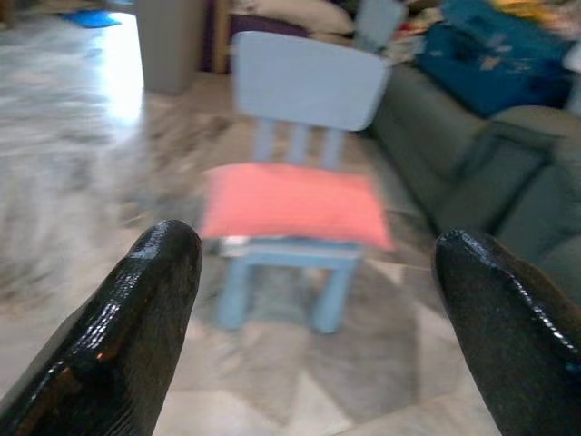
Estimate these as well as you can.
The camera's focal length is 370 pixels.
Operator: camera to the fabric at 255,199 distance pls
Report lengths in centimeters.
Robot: 83.4
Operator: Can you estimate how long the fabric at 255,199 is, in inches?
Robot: 16.2
